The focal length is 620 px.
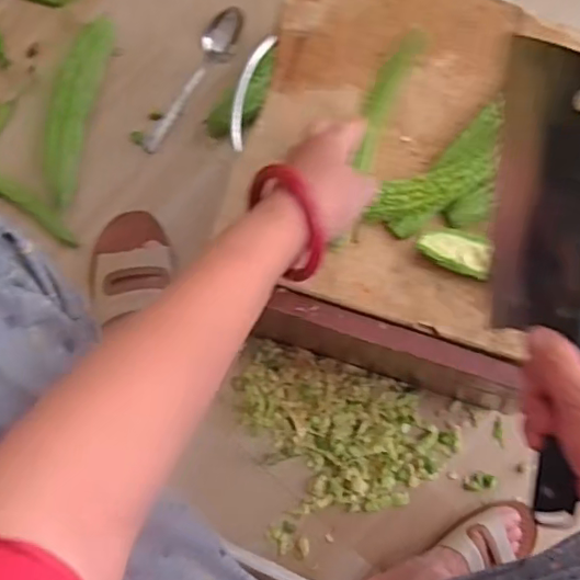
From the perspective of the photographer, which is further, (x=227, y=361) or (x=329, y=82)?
(x=329, y=82)

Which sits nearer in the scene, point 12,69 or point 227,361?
point 227,361

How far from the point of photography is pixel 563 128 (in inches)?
13.78

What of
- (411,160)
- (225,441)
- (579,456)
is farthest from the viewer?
(225,441)

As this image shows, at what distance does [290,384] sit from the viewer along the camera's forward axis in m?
0.718

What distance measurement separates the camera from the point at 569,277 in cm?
34.9

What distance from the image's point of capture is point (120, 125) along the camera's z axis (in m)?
0.779

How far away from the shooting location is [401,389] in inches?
28.79

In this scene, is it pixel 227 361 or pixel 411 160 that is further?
pixel 411 160

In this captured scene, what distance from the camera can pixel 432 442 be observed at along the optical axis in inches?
28.72

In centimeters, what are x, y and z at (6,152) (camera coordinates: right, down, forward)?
(-31.9, -14.5, 75.3)

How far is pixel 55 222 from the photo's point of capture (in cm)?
74.7

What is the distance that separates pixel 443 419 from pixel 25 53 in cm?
65.5

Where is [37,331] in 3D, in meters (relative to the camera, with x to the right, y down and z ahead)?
(-0.144, 0.027, 0.361)

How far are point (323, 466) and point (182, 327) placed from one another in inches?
17.07

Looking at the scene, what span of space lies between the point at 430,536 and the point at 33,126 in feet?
2.203

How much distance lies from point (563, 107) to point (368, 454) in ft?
1.542

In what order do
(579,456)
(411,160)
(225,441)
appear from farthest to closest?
1. (225,441)
2. (411,160)
3. (579,456)

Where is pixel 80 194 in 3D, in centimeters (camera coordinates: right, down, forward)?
(-24.0, -10.1, 75.7)

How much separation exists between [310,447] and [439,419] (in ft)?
0.538

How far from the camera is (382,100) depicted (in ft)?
1.659

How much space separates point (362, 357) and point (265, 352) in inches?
4.54

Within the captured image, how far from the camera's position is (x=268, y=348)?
0.721 meters
